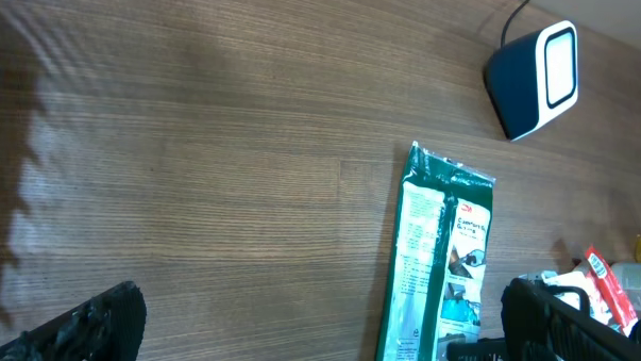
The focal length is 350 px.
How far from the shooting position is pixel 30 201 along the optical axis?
24.8cm

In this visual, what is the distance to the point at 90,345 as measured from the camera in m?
0.07

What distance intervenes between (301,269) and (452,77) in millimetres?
300

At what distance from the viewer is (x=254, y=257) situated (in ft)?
1.00

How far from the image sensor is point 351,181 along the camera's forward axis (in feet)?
1.16

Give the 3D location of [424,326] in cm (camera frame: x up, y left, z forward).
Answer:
(-14.9, -10.7, 35.2)

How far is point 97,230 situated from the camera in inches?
10.29

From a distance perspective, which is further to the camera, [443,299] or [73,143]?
[443,299]

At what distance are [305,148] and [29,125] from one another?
218 mm

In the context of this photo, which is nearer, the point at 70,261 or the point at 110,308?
the point at 110,308

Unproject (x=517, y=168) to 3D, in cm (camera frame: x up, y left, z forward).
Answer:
(1.5, -26.0, 45.2)

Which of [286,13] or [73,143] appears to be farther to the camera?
[286,13]

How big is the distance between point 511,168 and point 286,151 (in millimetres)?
308

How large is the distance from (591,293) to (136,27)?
1.992ft

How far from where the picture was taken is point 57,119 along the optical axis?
0.26 m

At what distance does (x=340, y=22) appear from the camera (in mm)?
374

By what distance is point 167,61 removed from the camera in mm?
299

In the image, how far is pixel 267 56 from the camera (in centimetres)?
33.6

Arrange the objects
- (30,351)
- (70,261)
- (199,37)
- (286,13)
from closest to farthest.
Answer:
(30,351), (70,261), (199,37), (286,13)

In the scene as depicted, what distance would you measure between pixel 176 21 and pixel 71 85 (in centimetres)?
10.2

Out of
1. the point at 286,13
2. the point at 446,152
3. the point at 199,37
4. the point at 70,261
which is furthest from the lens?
the point at 446,152

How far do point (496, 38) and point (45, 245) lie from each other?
551 mm

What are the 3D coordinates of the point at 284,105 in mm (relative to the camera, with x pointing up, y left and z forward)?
(72, 35, 336)
